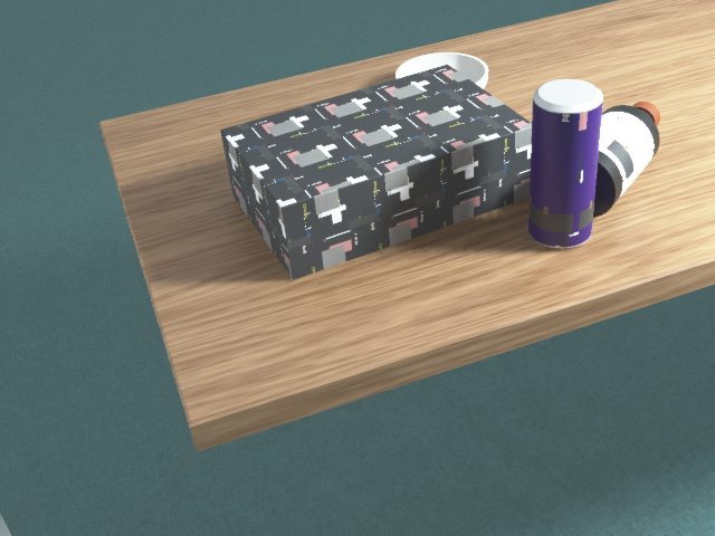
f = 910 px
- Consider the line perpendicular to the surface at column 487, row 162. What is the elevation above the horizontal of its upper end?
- 0°
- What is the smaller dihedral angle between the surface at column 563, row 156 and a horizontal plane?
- 90°
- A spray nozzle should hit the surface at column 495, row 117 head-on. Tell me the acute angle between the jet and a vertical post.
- 0°
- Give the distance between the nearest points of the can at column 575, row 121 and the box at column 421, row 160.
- 0.034 metres
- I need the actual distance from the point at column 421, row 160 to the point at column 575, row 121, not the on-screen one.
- 0.133 metres
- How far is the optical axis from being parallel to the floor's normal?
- 53°
